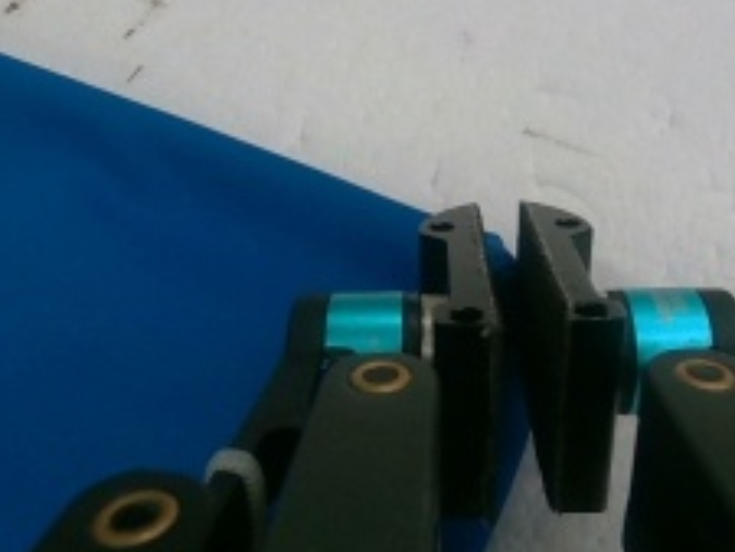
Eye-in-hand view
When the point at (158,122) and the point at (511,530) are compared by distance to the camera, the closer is the point at (511,530).
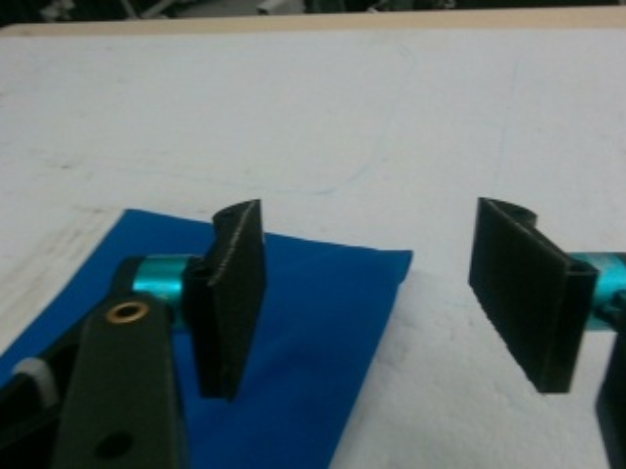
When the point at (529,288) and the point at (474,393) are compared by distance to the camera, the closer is the point at (529,288).
